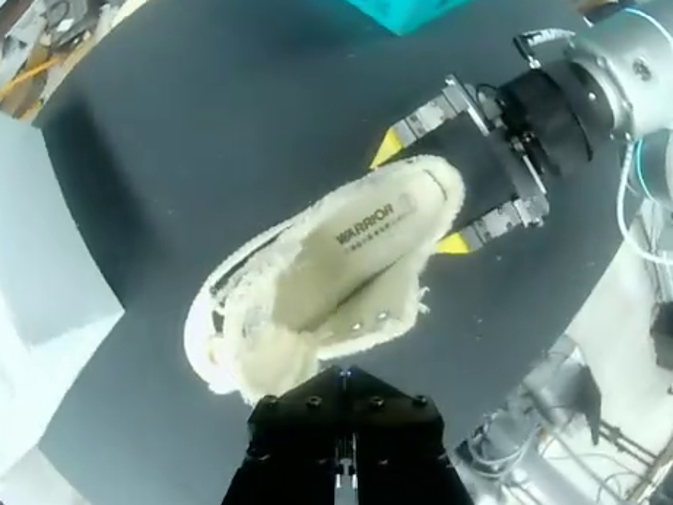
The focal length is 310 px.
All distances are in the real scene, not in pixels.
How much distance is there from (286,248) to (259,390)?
0.291 feet

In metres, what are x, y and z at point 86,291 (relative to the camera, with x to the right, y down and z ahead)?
(-0.231, 0.034, 0.214)

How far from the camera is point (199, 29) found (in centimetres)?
25.2

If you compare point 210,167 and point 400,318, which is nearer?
point 400,318

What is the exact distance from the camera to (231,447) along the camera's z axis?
0.264 metres

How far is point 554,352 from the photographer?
2.650ft

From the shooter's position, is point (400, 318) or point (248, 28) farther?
point (248, 28)

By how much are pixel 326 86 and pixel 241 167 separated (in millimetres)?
110

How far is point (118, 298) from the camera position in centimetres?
25.3

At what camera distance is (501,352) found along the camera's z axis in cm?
28.4

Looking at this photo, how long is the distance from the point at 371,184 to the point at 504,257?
0.555ft

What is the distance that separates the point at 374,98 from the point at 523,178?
0.156m

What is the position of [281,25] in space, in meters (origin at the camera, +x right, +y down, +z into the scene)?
(-0.060, -0.241, 0.259)

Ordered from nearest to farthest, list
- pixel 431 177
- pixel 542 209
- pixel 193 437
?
pixel 542 209
pixel 431 177
pixel 193 437

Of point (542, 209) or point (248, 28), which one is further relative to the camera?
point (248, 28)

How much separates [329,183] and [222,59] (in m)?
0.177

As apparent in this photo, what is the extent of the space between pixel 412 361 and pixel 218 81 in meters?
0.334

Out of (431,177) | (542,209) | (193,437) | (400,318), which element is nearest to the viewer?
(400,318)

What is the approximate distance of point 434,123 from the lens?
0.719 feet

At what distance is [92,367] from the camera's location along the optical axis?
24.9cm

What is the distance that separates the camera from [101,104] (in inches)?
9.66

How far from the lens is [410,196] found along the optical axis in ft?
0.803

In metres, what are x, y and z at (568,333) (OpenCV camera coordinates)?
(1.075, 0.371, 1.099)
